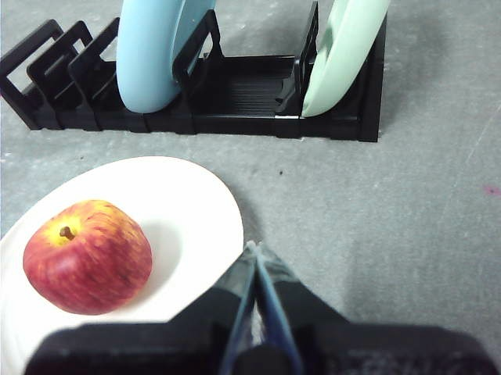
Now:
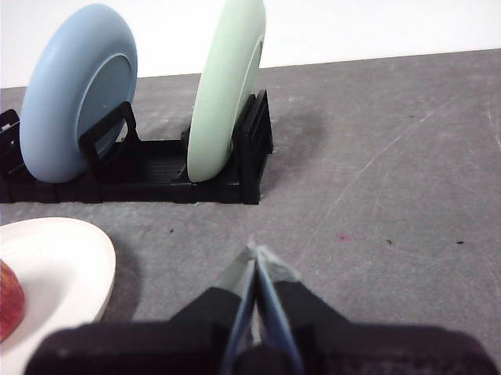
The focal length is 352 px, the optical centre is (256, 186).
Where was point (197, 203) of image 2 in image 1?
[303, 138]
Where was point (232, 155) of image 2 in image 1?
[354, 85]
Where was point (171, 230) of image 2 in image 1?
[281, 172]
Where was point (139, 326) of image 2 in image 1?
on the gripper
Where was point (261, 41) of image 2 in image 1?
out of view
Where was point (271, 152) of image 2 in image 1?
[383, 72]
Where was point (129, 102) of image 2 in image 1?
[214, 10]
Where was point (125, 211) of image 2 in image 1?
[224, 145]
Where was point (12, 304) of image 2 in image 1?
[145, 259]
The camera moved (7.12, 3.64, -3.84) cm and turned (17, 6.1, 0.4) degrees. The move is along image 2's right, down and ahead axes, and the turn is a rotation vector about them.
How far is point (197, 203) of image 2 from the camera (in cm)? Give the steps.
In image 1: (303, 138)
Lens distortion: small
Without the rotation = (303, 138) rotated by (-17, -6.1, -0.4) degrees = (265, 243)
Disparity in x = 265 − 197 = 68 px
Pixels from centre = 265 − 256 = 9 px
Depth = (focal length × move right − pixels from centre × move ahead) ÷ disparity = (352 × 7.12 − 9 × (-3.84)) ÷ 68 = (2506.24 − (-34.56)) ÷ 68 = 2540.8 ÷ 68 = 37.4 cm
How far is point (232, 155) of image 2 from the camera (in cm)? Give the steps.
In image 1: (354, 85)
Lens distortion: small
Without the rotation = (354, 85) rotated by (-17, -6.1, -0.4) degrees = (311, 193)
Disparity in x = 311 − 232 = 79 px
Pixels from centre = 311 − 256 = 55 px
Depth = (focal length × move right − pixels from centre × move ahead) ÷ disparity = (352 × 7.12 − 55 × (-3.84)) ÷ 79 = (2506.24 − (-211.2)) ÷ 79 = 2717.44 ÷ 79 = 34.4 cm
